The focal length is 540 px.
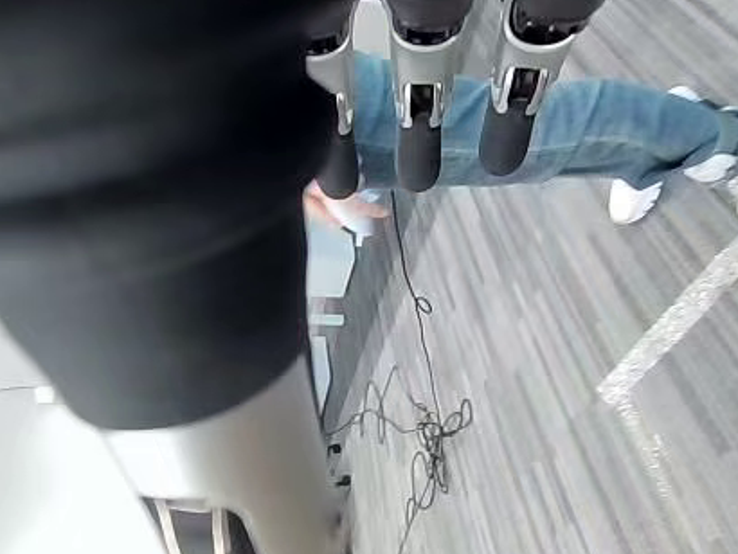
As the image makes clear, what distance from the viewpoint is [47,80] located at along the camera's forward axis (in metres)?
0.052

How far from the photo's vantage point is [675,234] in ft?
3.079

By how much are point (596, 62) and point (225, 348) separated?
1.276 meters

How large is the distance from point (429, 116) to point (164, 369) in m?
0.119

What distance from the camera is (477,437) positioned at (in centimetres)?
156.4

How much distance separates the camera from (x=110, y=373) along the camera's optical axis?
8.8 centimetres

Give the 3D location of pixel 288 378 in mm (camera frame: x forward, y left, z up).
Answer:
(109, 16, -21)

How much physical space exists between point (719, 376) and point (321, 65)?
929 millimetres

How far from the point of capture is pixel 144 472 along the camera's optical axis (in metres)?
0.110

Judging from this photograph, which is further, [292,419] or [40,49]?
[292,419]

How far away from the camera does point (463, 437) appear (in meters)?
1.657

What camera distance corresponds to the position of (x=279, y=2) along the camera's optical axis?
2.19 inches

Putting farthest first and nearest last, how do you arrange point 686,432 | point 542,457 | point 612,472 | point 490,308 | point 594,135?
point 490,308, point 542,457, point 612,472, point 686,432, point 594,135

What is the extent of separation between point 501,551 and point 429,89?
1.509m

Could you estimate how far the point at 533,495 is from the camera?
1282 millimetres

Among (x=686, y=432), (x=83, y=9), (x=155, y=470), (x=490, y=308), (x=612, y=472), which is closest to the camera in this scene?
(x=83, y=9)

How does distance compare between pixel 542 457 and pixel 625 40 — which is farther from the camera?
pixel 542 457

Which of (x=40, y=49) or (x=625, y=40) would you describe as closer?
(x=40, y=49)

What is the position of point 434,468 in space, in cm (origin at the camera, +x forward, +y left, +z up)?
(185.0, -22.6, -66.8)

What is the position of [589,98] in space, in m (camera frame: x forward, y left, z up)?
(0.591, -0.233, 0.188)

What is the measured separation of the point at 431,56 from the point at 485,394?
58.47 inches

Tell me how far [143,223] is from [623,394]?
1115 millimetres

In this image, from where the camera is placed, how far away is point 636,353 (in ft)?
3.310
